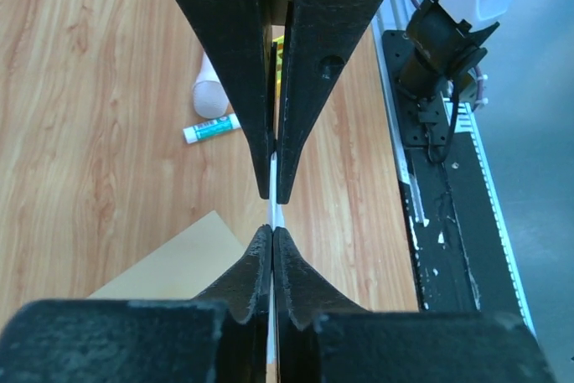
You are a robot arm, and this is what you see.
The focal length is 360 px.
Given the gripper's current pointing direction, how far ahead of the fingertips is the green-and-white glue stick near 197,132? 260 mm
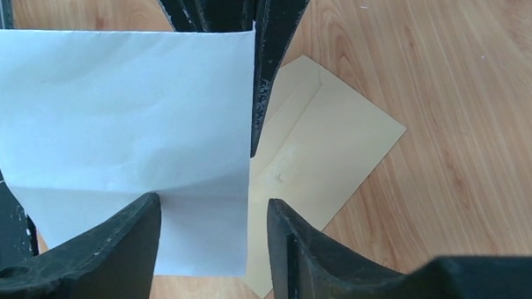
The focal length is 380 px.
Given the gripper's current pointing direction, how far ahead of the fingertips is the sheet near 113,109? 8 mm
